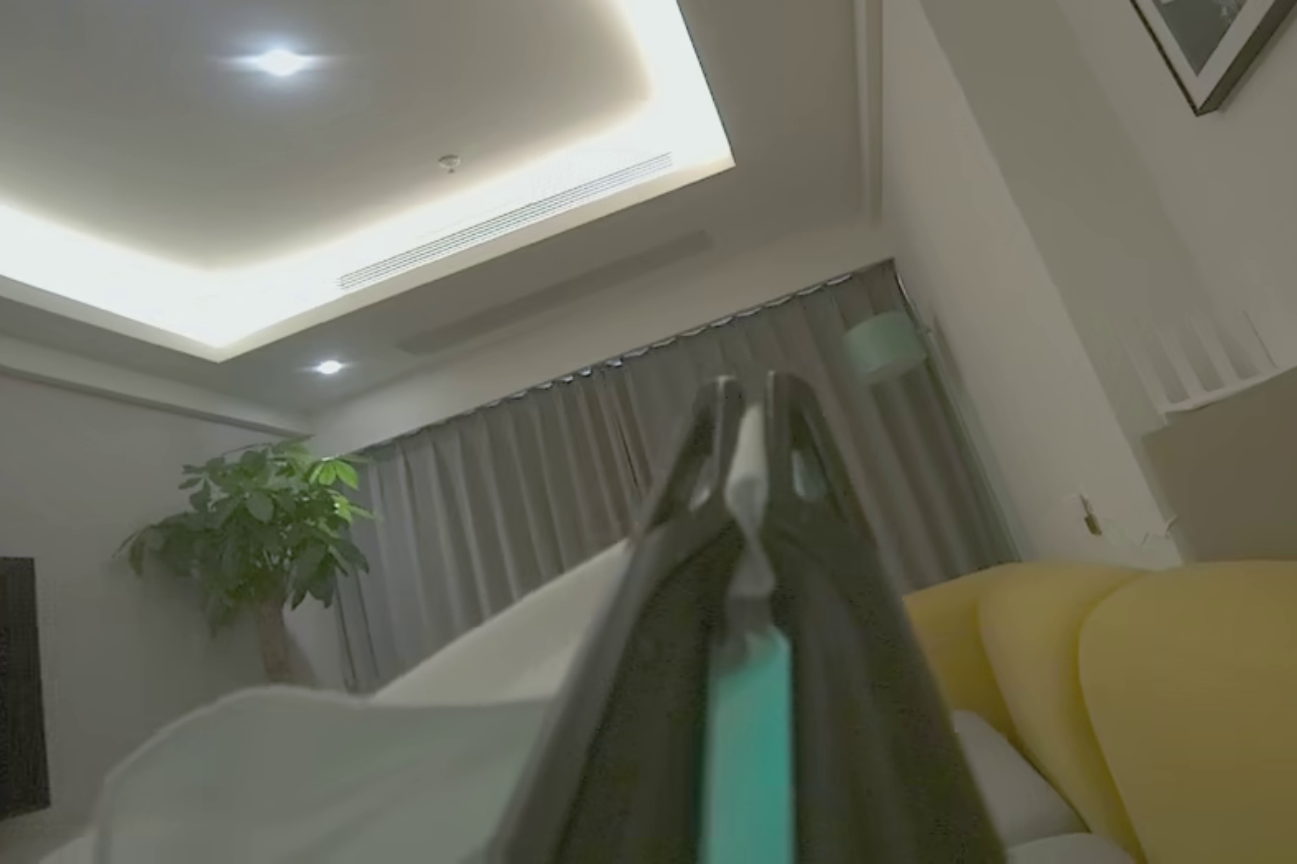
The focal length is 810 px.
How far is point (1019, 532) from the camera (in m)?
3.068
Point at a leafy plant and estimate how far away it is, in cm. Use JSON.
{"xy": [257, 537], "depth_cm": 295.3}
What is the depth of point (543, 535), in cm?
366.9
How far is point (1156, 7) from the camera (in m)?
1.404
